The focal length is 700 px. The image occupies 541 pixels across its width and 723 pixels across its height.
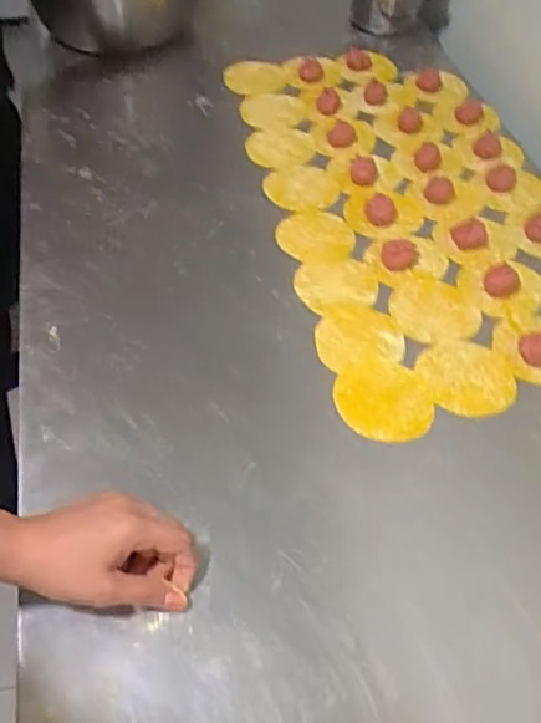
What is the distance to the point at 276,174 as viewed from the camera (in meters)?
0.801

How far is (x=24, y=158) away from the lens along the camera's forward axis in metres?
0.870

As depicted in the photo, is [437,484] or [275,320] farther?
[275,320]

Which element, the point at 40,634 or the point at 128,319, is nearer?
the point at 40,634

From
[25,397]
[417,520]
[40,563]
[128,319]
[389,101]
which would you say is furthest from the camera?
[389,101]

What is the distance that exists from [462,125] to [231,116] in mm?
297

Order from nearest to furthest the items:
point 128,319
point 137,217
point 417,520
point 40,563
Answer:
point 40,563, point 417,520, point 128,319, point 137,217

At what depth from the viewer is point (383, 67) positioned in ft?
3.016

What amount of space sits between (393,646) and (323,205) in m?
0.466

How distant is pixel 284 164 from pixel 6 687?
973mm

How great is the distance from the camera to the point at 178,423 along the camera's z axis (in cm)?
60.0

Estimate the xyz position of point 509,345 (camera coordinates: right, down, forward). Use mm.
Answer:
(217, -15, 644)

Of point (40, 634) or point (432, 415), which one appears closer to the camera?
point (40, 634)

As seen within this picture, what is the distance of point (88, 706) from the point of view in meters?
0.460

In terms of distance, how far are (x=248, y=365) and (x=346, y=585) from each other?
21.4 cm

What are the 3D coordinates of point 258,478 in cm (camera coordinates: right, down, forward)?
(-1.0, 9.2, 56.3)

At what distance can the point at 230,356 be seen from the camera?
2.110ft

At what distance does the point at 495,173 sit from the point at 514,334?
0.761ft

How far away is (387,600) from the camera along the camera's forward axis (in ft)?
1.686

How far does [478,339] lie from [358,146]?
1.004 ft

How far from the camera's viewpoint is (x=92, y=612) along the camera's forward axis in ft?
1.641

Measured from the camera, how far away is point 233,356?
64.3 cm

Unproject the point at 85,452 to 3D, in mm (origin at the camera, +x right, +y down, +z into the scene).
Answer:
(-151, 74, 573)
